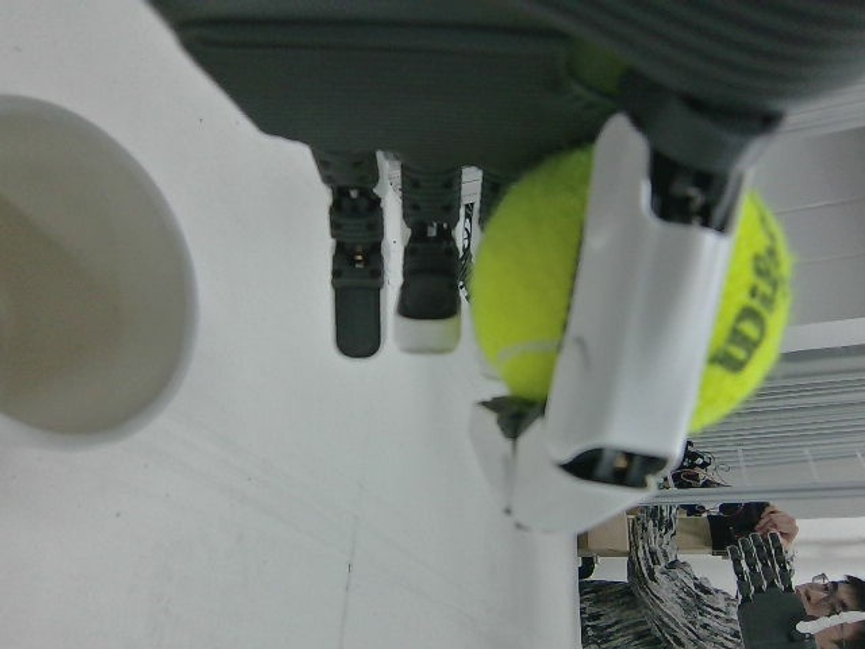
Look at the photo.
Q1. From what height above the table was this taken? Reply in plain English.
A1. The camera is 234 mm above the table.

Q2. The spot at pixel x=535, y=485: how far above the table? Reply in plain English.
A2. The spot at pixel x=535, y=485 is 214 mm above the table.

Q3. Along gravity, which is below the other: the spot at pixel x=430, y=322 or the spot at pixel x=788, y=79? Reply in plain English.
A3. The one that's lower is the spot at pixel x=430, y=322.

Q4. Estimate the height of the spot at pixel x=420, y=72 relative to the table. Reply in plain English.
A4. Measured up from the table, the spot at pixel x=420, y=72 is at 209 mm.

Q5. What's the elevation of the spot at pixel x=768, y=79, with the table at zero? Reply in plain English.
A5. Measured up from the table, the spot at pixel x=768, y=79 is at 248 mm.

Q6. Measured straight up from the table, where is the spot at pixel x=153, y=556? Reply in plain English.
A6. The spot at pixel x=153, y=556 is 0 mm above the table.

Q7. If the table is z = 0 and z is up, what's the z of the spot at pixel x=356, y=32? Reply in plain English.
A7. Measured up from the table, the spot at pixel x=356, y=32 is at 204 mm.

